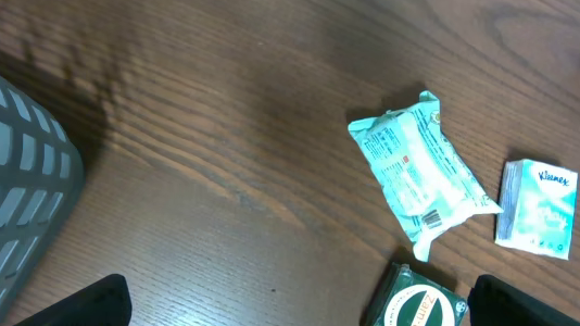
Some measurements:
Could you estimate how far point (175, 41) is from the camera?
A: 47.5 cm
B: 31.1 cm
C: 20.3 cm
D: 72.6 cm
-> B
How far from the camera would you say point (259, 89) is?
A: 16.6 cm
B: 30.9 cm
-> B
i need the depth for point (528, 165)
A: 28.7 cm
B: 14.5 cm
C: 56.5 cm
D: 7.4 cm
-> A
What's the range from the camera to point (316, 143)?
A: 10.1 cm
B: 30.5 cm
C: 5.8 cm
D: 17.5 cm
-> B
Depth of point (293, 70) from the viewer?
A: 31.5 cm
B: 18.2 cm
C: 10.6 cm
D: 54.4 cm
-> A
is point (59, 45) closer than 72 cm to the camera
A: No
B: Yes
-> B
